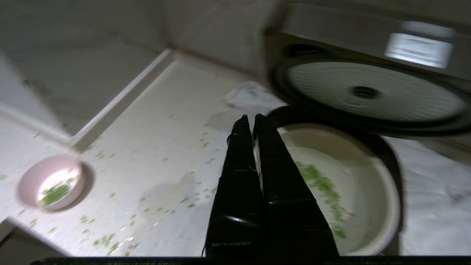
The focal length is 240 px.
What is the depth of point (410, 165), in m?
0.569
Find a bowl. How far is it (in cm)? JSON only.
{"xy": [51, 185], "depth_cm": 51.5}
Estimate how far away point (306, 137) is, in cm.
46.1
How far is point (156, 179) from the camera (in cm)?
54.4
